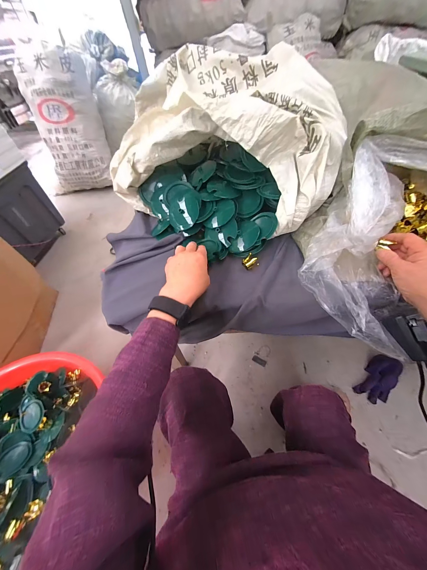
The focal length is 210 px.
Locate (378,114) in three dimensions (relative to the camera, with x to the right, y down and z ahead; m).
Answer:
(0.259, -0.268, 0.328)

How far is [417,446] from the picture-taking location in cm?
58.2

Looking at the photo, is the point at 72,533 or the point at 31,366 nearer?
the point at 72,533

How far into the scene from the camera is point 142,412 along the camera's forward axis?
0.24 metres

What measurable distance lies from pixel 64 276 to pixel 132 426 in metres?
1.16

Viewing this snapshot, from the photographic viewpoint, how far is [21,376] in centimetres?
67.4

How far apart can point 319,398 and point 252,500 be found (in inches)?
7.13

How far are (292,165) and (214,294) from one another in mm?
305

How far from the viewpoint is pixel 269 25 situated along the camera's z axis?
60.35 inches

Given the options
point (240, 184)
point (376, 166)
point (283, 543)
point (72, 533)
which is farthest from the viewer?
point (240, 184)

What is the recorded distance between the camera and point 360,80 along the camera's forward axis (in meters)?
0.58

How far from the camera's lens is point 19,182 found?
1107 millimetres

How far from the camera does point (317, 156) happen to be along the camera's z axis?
0.38 m

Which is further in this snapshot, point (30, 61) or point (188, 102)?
point (30, 61)

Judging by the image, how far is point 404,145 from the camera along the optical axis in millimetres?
335

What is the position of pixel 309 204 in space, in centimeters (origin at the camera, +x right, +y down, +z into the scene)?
(17.3, -14.4, 37.6)

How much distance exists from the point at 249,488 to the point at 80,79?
7.135 feet

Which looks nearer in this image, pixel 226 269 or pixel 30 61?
pixel 226 269

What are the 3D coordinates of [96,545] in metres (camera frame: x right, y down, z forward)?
(-0.085, 0.189, 0.151)

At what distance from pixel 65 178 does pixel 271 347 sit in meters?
1.87

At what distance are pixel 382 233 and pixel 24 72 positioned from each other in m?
2.11

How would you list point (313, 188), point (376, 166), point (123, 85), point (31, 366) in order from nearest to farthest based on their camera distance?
point (376, 166) → point (313, 188) → point (31, 366) → point (123, 85)

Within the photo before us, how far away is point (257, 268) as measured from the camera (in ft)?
1.37
